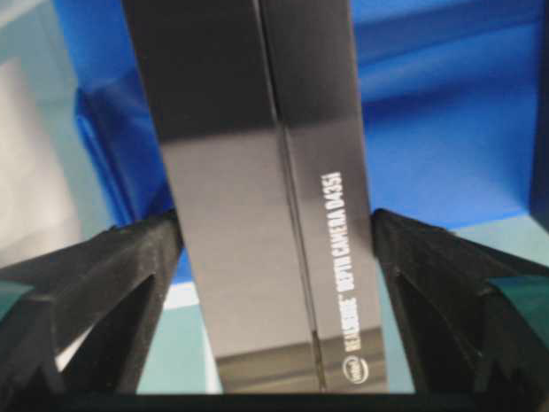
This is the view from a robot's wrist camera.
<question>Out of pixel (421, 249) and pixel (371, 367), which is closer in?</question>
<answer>pixel (421, 249)</answer>
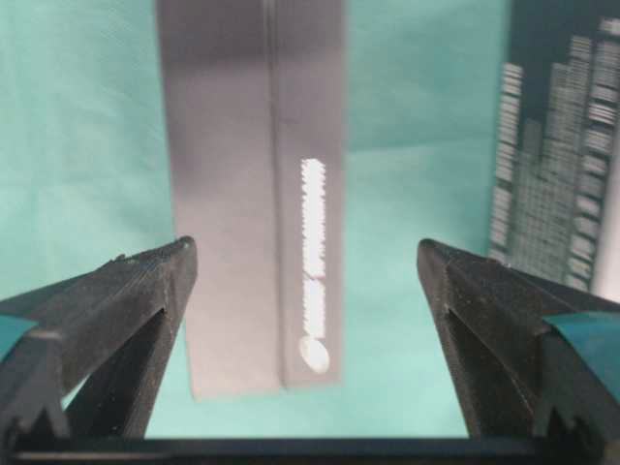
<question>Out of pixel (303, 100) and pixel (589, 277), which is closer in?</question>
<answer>pixel (303, 100)</answer>
